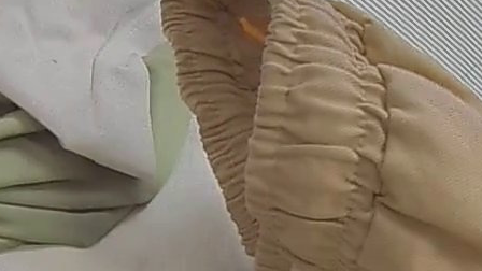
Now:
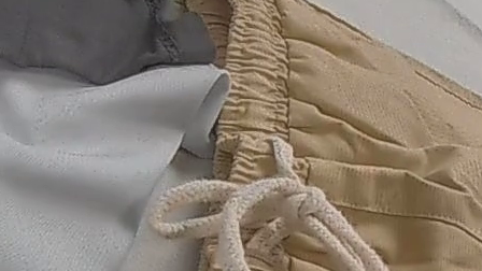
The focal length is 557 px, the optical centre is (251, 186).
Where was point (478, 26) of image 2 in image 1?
hidden
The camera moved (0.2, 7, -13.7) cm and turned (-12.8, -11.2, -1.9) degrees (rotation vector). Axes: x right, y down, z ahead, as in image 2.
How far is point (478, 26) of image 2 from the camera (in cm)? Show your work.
Same point in image 1: hidden, so can't triangulate
Depth ≈ 57.1 cm
